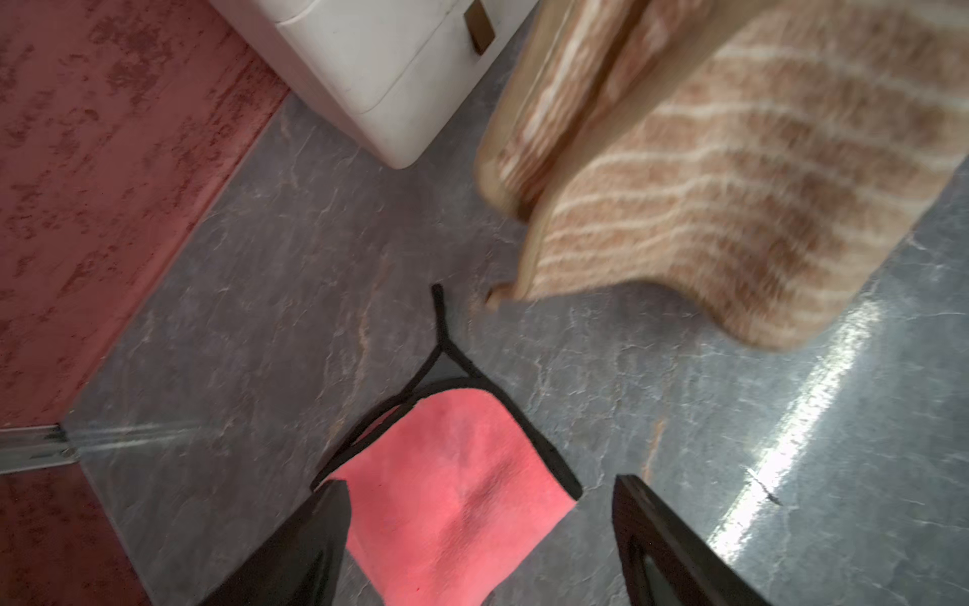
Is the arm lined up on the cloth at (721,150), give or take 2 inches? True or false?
False.
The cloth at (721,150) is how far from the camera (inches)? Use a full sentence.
The depth at the cloth at (721,150) is 5.7 inches.
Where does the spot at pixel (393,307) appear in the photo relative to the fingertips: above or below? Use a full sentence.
In the photo, the spot at pixel (393,307) is above the fingertips.
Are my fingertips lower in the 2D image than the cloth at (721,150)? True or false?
True.
